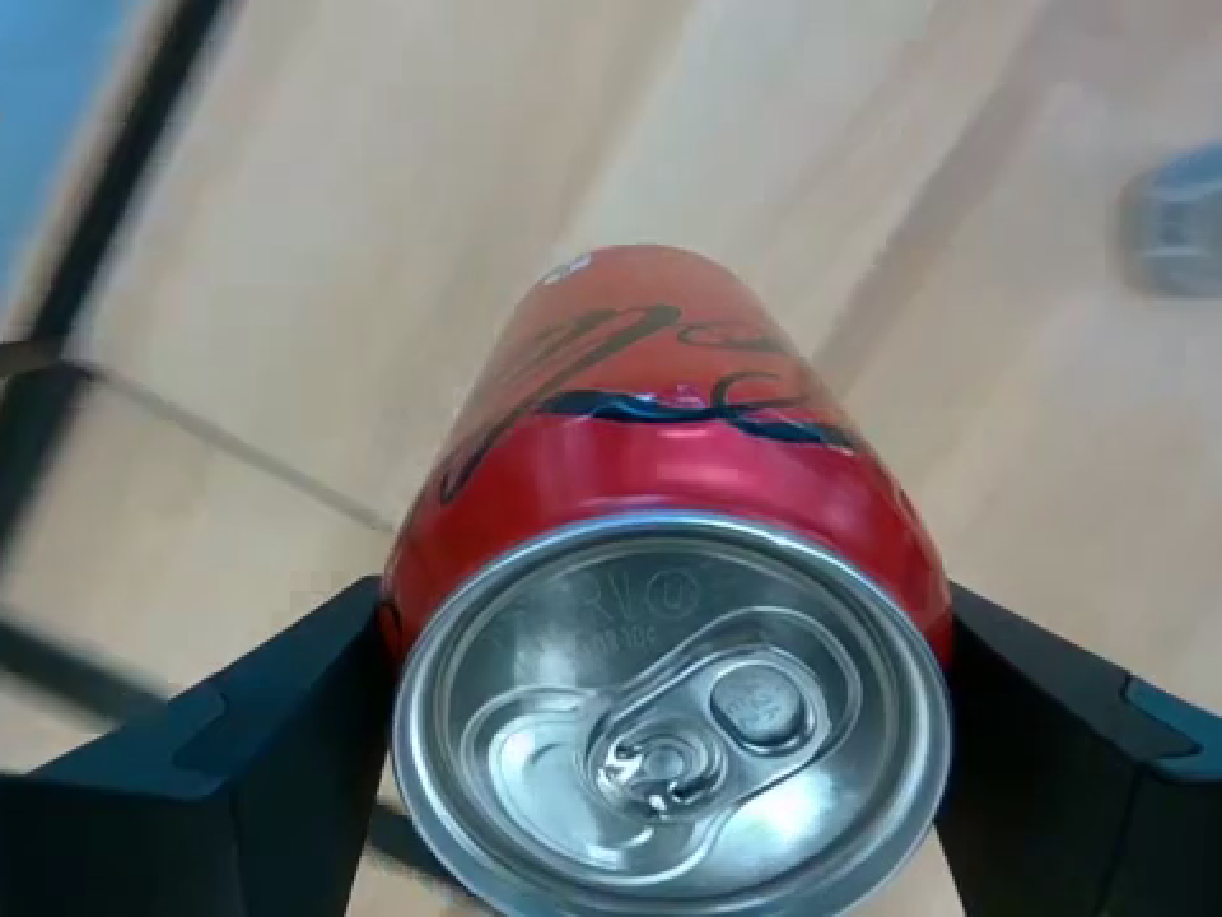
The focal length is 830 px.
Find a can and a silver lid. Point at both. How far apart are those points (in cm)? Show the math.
Can: pixel (668, 622), depth ≈ 7.1 cm
Silver lid: pixel (673, 722), depth ≈ 7.3 cm
Difference in the image plane ≈ 0.9 cm
Depth difference = 7.3 − 7.1 = 0.2 cm
Distance = √(difference in the image plane² + depth difference²) = √(0.9² + 0.2²) = 0.9 cm
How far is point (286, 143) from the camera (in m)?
0.23
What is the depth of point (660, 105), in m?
0.24
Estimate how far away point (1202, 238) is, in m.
0.27
